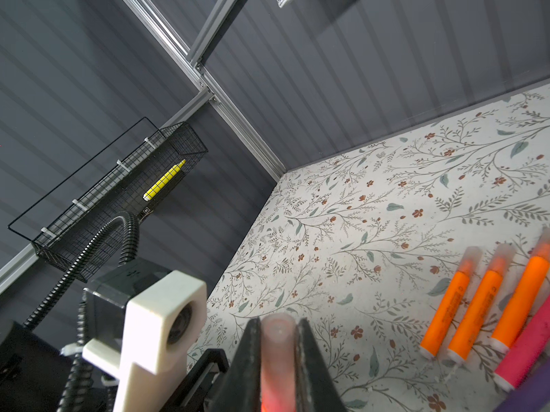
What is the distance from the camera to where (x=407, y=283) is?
12.35 inches

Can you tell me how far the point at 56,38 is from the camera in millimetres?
552

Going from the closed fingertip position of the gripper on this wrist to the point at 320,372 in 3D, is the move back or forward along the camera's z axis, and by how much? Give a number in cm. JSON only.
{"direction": "back", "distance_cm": 2.9}

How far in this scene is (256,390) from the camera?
6.1 centimetres

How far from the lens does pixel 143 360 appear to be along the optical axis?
0.101 metres

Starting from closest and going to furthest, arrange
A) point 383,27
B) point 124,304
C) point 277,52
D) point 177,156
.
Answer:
point 124,304 < point 383,27 < point 277,52 < point 177,156

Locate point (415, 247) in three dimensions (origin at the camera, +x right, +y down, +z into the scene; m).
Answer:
(0.208, 0.057, 0.339)

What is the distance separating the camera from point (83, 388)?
0.405 feet

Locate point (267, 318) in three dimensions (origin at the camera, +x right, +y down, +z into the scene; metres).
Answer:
(-0.003, 0.040, 0.088)

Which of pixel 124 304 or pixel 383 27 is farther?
pixel 383 27

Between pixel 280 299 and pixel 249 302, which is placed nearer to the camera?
pixel 280 299

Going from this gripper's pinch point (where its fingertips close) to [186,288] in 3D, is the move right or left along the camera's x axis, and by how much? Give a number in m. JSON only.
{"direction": "left", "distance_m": 0.044}

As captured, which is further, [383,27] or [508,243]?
[383,27]

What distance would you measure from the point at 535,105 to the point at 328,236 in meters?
0.384

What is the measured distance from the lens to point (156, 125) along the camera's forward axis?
671 mm

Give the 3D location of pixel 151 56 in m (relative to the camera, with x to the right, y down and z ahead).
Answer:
(-0.364, -0.413, 0.680)

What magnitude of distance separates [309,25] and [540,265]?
0.553 meters

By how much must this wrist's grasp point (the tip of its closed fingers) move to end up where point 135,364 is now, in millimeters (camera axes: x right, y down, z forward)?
(-62, 18, 10)

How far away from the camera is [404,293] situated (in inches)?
12.12

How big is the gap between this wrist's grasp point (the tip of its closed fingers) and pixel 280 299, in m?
0.384

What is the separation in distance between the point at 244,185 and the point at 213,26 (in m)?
0.442

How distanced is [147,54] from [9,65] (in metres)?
0.297

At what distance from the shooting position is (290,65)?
60.0cm

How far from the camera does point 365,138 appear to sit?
65.0cm

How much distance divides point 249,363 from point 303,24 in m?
0.622

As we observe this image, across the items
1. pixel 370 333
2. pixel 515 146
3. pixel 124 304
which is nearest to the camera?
pixel 124 304

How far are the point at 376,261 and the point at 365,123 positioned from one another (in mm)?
394
